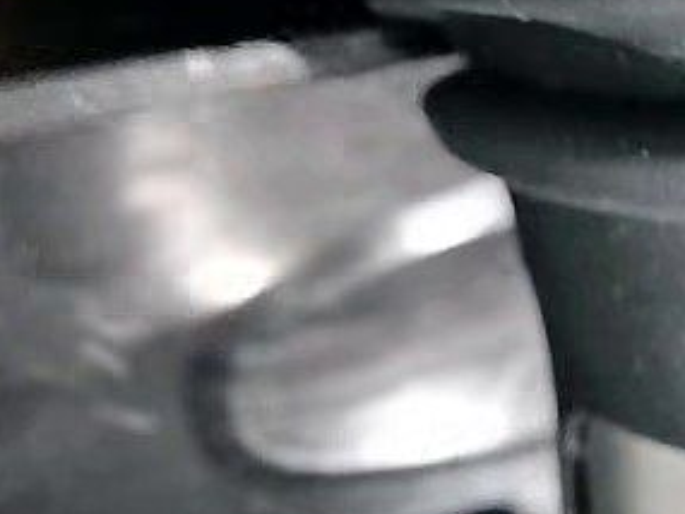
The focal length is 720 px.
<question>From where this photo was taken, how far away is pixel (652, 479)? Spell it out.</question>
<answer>Nine centimetres.</answer>
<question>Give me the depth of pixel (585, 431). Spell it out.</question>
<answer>Nine centimetres.</answer>
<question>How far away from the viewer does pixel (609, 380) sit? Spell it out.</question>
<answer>Eight centimetres.</answer>
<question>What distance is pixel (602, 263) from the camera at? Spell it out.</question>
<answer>Seven centimetres.</answer>
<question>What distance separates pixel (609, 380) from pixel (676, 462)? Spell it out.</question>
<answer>One centimetre.</answer>
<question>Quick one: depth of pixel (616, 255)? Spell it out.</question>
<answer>Seven centimetres.</answer>
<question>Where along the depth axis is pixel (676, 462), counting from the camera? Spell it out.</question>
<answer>Eight centimetres.</answer>
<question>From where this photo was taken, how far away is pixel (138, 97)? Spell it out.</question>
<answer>Seven centimetres.</answer>
